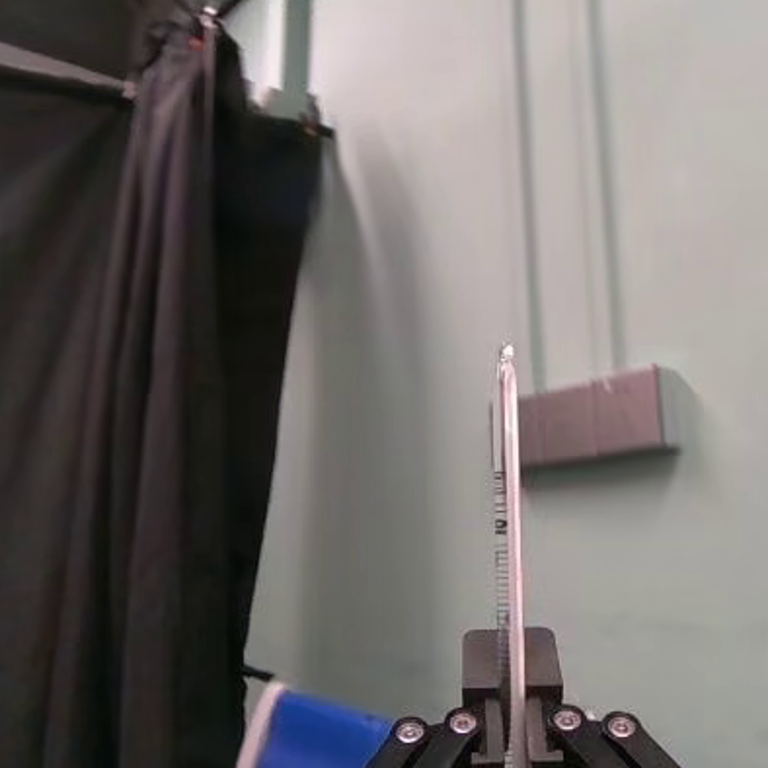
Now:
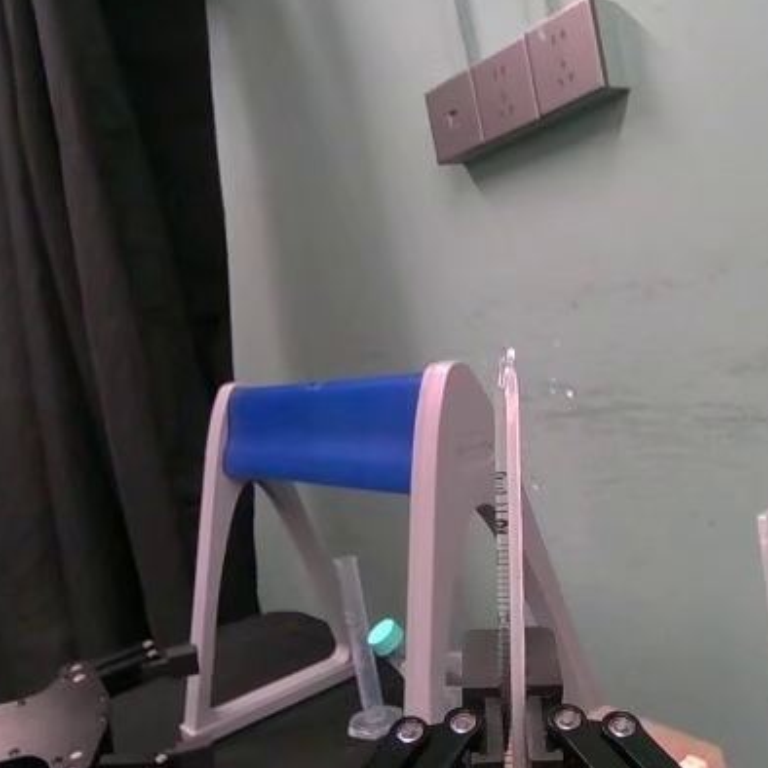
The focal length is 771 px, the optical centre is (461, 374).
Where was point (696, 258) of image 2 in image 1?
[733, 617]
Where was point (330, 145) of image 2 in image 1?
[389, 418]
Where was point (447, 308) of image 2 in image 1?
[478, 600]
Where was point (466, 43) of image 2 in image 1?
[534, 370]
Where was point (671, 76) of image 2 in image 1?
[721, 446]
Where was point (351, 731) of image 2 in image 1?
out of view
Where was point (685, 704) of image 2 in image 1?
out of view
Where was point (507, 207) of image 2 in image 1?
[553, 521]
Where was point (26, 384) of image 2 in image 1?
[52, 604]
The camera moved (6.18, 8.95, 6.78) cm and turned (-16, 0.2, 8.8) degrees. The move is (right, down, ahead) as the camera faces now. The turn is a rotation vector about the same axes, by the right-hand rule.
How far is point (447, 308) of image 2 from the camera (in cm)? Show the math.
Same point in image 1: (478, 600)
Lens distortion: small
Corrected for the turn = (478, 600) rotated by (16, -0.2, -8.8) degrees = (492, 375)
Parallax in y = 375 - 308 = 67 px
Pixels from centre = 375 - 374 = 1 px
Depth = (focal length * move down - pixels from centre * move ahead) / parallax = (771 * 8.95 - 1 * 6.78) / 67 = (6900.45 - 6.78) / 67 = 6893.67 / 67 = 102.9 cm
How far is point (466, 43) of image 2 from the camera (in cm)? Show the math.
Same point in image 1: (534, 370)
Lens distortion: small
Corrected for the turn = (534, 370) rotated by (16, -0.2, -8.8) degrees = (516, 138)
Parallax in y = 138 - 43 = 95 px
Pixels from centre = 138 - 374 = -236 px
Depth = (focal length * move down - pixels from centre * move ahead) / parallax = (771 * 8.95 - (-236) * 6.78) / 95 = (6900.45 - (-1600.08)) / 95 = 8500.53 / 95 = 89.5 cm
